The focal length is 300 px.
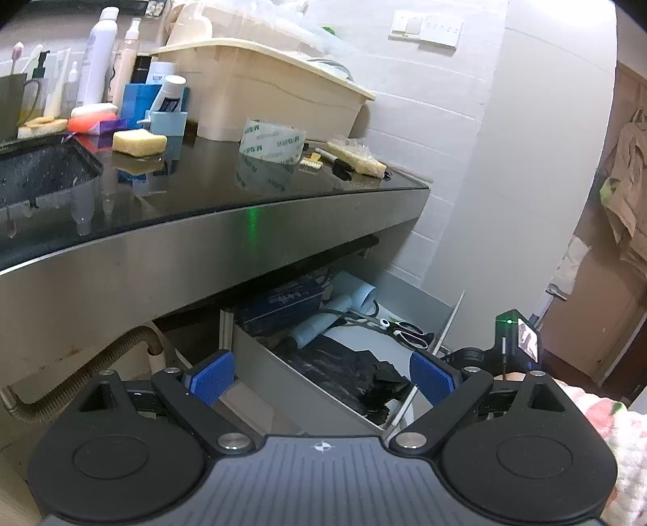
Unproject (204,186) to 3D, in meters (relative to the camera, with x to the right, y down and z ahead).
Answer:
(-0.093, -0.076, 0.216)

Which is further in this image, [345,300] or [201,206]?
[345,300]

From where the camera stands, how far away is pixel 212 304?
38.7 cm

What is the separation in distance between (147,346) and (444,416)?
837mm

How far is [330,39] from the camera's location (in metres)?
0.551

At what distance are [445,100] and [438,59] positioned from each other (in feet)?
0.349

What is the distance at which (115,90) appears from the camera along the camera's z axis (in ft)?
1.198

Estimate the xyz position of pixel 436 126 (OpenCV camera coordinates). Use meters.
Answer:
(0.249, -0.346, 0.569)

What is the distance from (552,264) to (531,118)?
312 mm

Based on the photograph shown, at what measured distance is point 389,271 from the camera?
29.36 inches

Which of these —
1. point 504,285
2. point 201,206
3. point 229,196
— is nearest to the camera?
point 201,206

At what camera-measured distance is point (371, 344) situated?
602mm

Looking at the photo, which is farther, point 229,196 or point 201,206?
point 229,196

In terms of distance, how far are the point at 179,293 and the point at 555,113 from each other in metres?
0.706

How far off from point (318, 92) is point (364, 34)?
322 mm

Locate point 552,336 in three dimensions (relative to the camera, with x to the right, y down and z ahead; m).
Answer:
(1.504, 0.345, 1.544)

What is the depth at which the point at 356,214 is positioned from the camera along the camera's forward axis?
368 mm

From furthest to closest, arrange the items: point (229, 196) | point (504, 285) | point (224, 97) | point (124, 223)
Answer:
point (504, 285) > point (224, 97) > point (229, 196) > point (124, 223)

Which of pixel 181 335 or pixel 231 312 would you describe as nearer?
pixel 231 312

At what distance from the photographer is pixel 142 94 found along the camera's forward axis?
1.049ft

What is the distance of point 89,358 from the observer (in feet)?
1.544

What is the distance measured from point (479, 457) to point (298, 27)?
0.707 m

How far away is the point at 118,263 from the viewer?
0.139 m
